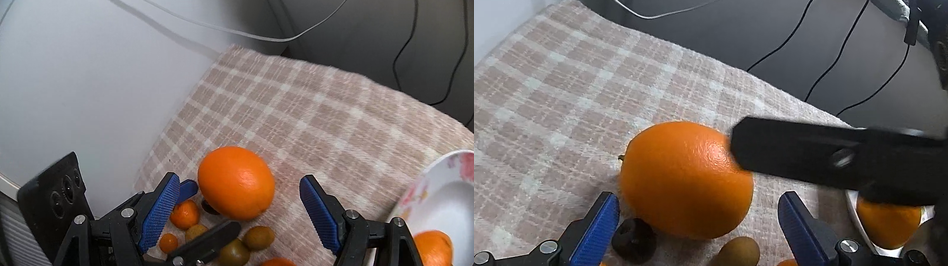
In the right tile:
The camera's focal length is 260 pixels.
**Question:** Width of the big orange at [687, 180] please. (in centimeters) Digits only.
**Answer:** 7

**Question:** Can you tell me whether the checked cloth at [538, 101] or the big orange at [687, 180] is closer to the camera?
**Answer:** big orange

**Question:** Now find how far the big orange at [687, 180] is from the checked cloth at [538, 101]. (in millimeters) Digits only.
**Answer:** 135

